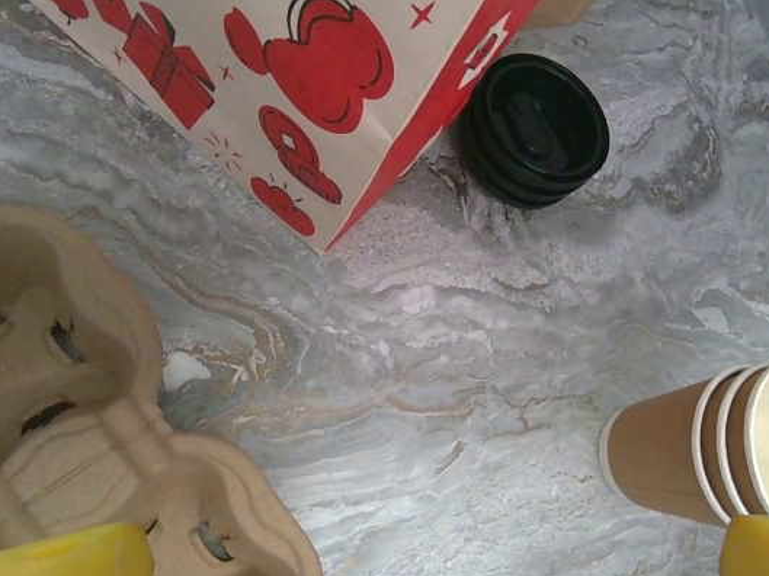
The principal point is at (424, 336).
If the gripper's fingertips are the origin and the axes are the camera's (x right, y down, z forward), what are the brown pulp cup carrier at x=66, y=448's coordinates in mm?
Answer: -131, 6, 112
Give the coordinates of the black lid relative to where the fingertips meet when the gripper is closed, in mm, camera axes x right, y down, z forward.
Answer: 66, -169, 265
